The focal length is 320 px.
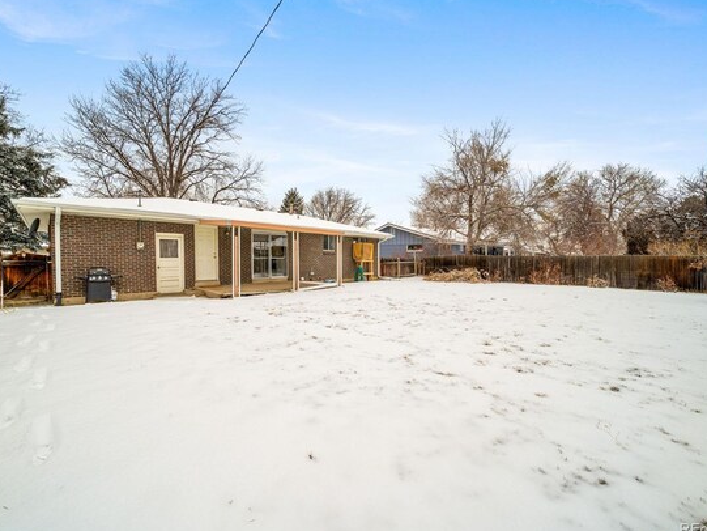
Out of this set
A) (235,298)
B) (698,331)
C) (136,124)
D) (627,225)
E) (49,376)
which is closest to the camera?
(49,376)

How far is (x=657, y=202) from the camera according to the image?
15661 millimetres

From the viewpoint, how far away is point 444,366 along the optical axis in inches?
148

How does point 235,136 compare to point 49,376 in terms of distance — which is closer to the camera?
point 49,376

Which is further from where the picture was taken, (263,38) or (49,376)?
(263,38)

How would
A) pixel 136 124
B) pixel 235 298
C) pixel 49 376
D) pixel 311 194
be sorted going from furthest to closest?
1. pixel 311 194
2. pixel 136 124
3. pixel 235 298
4. pixel 49 376

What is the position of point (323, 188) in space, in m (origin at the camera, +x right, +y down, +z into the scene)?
(-3.80, -9.60, 40.34)

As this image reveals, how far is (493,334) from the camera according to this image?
211 inches

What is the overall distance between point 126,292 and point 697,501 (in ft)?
37.9

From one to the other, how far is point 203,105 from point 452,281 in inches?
766

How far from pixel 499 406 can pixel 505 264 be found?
604 inches

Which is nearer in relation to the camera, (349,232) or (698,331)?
(698,331)

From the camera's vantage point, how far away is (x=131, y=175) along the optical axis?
68.1 feet

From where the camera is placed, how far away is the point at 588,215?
63.1 feet

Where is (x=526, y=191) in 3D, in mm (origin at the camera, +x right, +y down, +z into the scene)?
(10203, -4372, 19297)

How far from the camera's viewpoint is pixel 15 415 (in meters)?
2.55

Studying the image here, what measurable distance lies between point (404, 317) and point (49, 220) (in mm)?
10727

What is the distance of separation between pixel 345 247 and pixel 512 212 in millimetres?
10065

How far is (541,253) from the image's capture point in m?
20.5

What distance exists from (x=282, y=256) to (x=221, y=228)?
293cm

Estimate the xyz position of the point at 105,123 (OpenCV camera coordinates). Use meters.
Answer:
(-15.16, -8.65, 19.24)

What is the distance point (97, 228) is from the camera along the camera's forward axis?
353 inches

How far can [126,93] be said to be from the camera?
19739 mm
